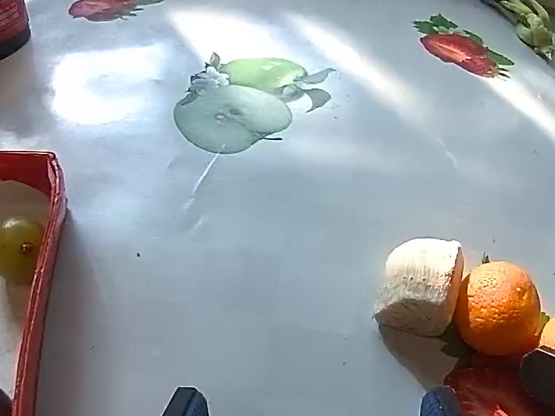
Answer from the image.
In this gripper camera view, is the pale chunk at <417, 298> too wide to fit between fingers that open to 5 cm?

No.

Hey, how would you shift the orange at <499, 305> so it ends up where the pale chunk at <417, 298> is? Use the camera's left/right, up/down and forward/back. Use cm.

Left by 3.0 cm, then up by 0.3 cm, then back by 0.0 cm.

